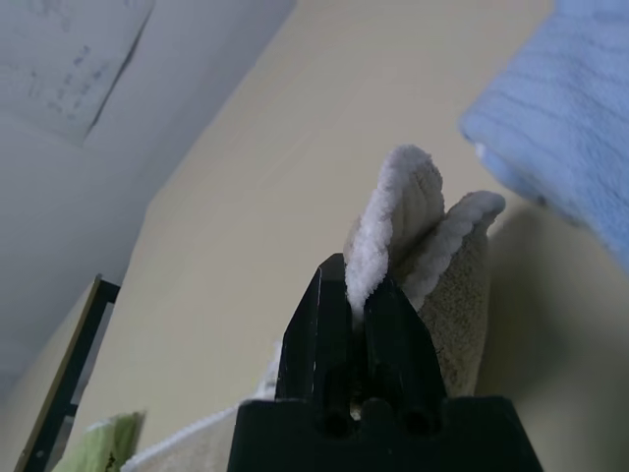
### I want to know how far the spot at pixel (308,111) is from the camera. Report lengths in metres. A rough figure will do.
Around 0.51 m.

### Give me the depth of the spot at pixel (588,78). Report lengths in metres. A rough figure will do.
Roughly 0.16 m from the viewpoint.

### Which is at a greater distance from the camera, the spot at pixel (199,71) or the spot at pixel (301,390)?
The spot at pixel (199,71) is the more distant one.

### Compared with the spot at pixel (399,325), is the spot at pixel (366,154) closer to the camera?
no

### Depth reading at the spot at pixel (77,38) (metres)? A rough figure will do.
About 1.11 m.

